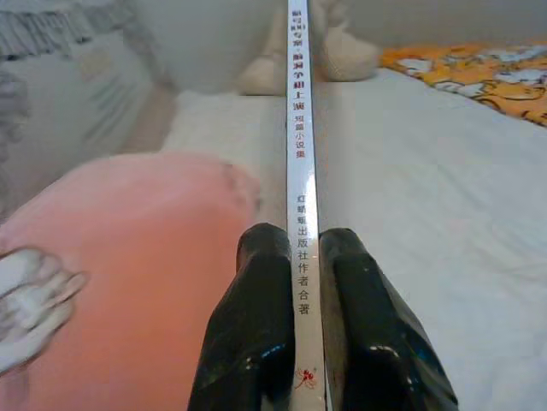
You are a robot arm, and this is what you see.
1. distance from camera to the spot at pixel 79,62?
59.5 centimetres
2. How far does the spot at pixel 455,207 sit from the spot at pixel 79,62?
65.2 centimetres
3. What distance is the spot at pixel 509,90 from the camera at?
85.1 centimetres
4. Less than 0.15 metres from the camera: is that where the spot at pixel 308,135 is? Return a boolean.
true
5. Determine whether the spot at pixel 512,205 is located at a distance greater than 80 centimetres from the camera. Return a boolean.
false
